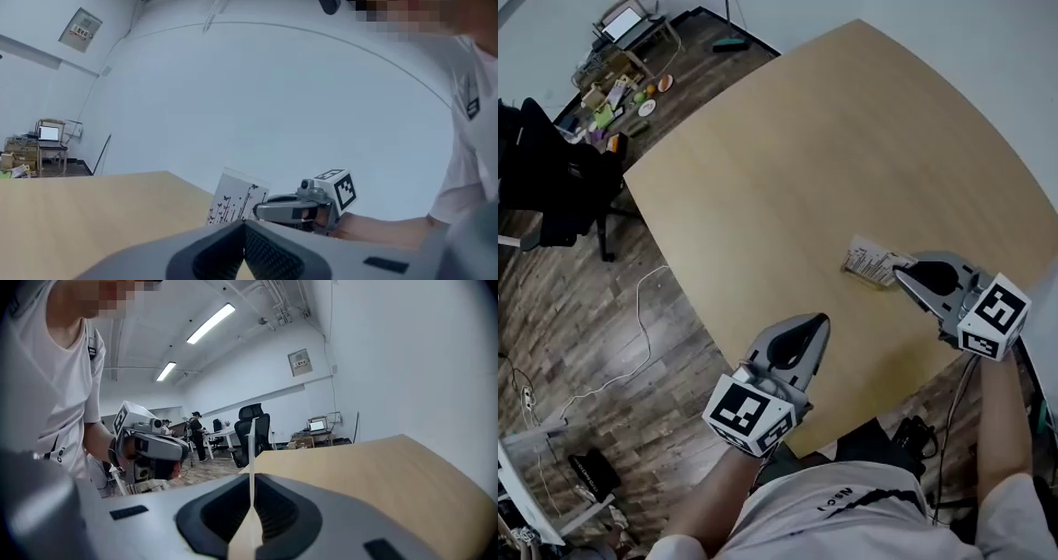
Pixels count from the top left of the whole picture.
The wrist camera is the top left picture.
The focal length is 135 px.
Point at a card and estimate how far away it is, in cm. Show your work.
Pixel: (235, 198)
Opposite edges: (214, 194), (252, 208)
Span in the image = sqrt((252 - 214)^2 + (208 - 194)^2) = 40 px
True span: about 6.5 cm
Depth = focal length * true span / span in the image = 135 * 6.5 / 40 = 21.9 cm
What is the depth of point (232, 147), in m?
0.815
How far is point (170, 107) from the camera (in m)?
0.934
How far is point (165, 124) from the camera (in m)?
0.940
